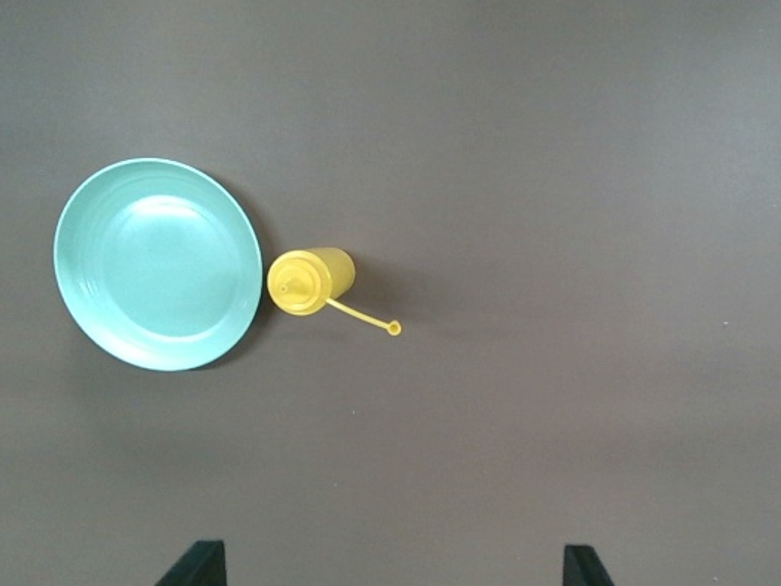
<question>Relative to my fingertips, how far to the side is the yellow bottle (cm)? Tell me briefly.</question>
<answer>Just about 7.8 cm to the left.</answer>
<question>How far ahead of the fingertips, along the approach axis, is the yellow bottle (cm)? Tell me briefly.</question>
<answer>That'd be 25.9 cm.</answer>
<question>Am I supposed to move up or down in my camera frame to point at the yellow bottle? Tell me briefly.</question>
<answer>Shift up, then it points at the yellow bottle.</answer>
